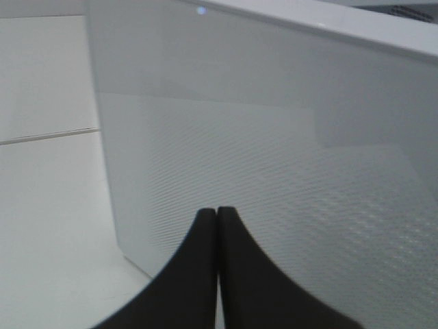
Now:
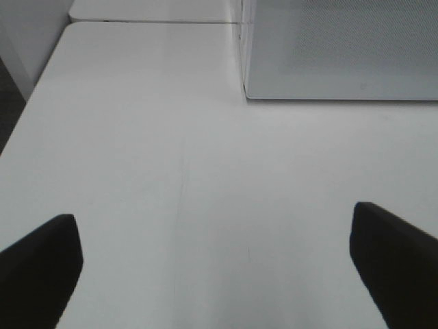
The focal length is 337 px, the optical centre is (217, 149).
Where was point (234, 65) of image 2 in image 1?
[101, 200]
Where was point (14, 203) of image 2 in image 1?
out of view
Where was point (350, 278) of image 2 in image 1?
out of view
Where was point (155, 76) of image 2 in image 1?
out of view
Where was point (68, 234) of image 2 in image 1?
on the gripper
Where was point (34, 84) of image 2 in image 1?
out of view
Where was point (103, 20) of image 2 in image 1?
out of view
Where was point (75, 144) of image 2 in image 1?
out of view
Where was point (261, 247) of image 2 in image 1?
out of view
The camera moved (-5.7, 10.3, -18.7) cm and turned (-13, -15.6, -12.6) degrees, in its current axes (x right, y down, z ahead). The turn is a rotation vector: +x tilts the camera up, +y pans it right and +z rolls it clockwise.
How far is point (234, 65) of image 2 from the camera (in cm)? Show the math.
In image 1: (101, 200)
Lens distortion: small
Without the rotation = (101, 200) rotated by (13, 15.6, 12.6) degrees = (197, 107)
Disparity in y = 107 - 65 = 42 px
Pixels from centre = 107 - 149 = -42 px
Depth = (focal length * move down - pixels from centre * move ahead) / disparity = (337 * 10.3 - (-42) * (-18.7)) / 42 = (3471.1 - 785.4) / 42 = 2685.7 / 42 = 63.9 cm
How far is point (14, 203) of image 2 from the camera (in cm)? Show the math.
In image 1: out of view, so can't triangulate
Depth ≈ 43.0 cm
